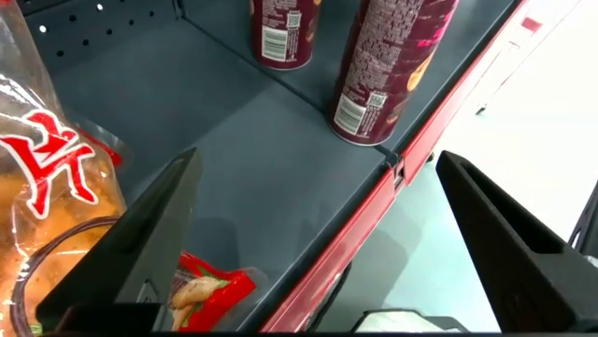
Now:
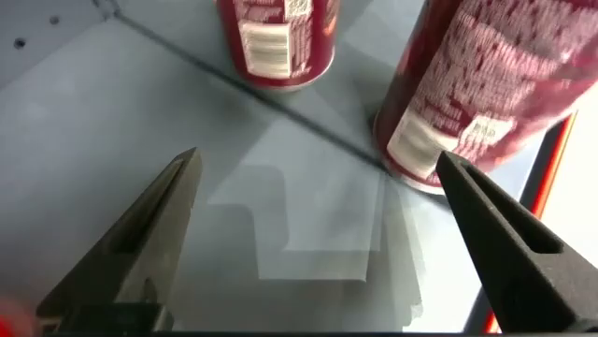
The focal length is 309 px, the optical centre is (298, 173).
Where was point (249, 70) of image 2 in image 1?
[263, 54]
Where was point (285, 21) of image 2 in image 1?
[286, 28]
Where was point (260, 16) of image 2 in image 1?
[273, 24]
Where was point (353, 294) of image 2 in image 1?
[303, 168]
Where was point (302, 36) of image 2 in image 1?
[293, 38]
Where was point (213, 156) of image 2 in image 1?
[235, 98]
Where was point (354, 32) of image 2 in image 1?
[326, 48]
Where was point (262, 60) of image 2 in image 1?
[270, 49]
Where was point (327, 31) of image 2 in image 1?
[308, 39]
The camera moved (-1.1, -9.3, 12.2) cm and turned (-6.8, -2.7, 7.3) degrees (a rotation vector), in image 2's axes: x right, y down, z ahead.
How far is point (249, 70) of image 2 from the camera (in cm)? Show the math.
In image 1: (263, 54)
Lens distortion: small
With the camera's turn undone = (263, 54) rotated by (6.8, 2.7, -7.3) degrees = (258, 15)
Shift in y = 15 - 70 = -55 px
Pixels from centre = 15 - 173 = -158 px
Depth = (focal length × move down - pixels from centre × move ahead) / shift = (309 × (-9.3) - (-158) × 12.2) / (-55) = (-2873.7 - (-1927.6)) / (-55) = -946.1 / (-55) = 17.2 cm
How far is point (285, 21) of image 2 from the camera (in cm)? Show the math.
In image 1: (286, 28)
Lens distortion: small
With the camera's turn undone = (286, 28) rotated by (6.8, 2.7, -7.3) degrees = (278, -17)
Shift in y = -17 - 21 = -38 px
Pixels from centre = -17 - 173 = -190 px
Depth = (focal length × move down - pixels from centre × move ahead) / shift = (309 × (-9.3) - (-190) × 12.2) / (-38) = (-2873.7 - (-2318)) / (-38) = -555.7 / (-38) = 14.6 cm
